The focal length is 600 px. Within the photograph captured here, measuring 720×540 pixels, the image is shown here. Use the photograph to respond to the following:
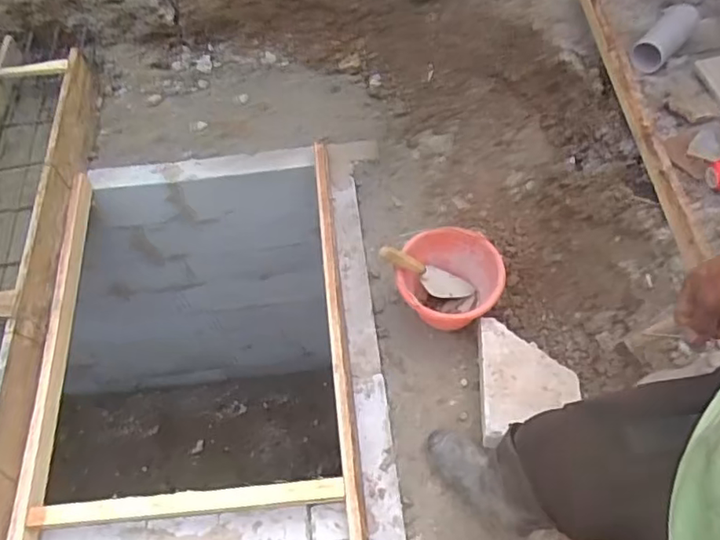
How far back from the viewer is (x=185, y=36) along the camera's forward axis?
1841 millimetres

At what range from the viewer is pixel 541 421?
0.801m

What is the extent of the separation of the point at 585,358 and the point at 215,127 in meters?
1.161

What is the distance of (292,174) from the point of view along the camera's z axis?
1699mm

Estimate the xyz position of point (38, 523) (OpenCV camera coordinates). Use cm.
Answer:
(-63.6, 50.2, 118.4)

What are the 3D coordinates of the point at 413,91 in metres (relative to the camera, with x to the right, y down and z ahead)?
(0.167, -0.560, 1.873)

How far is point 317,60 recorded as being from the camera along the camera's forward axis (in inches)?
74.95

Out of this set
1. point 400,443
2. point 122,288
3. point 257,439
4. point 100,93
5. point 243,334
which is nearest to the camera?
point 400,443

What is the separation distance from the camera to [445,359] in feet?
4.574

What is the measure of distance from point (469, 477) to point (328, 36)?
1408mm

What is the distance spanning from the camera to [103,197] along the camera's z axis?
167.1 centimetres

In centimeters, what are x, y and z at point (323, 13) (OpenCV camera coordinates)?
(-11.9, -83.0, 193.5)

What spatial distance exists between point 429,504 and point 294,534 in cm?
27.8

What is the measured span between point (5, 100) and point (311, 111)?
85.6 cm

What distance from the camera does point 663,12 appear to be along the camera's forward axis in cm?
164.2

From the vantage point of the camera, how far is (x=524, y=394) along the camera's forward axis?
1.234 metres

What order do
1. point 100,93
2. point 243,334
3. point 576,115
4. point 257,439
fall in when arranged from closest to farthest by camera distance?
point 576,115, point 100,93, point 243,334, point 257,439

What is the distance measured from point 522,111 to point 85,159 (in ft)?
4.118

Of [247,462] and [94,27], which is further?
[247,462]

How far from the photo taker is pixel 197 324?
2336 millimetres

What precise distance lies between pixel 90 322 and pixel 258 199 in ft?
2.904

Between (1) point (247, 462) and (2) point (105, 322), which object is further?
(1) point (247, 462)

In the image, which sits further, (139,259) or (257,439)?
(257,439)
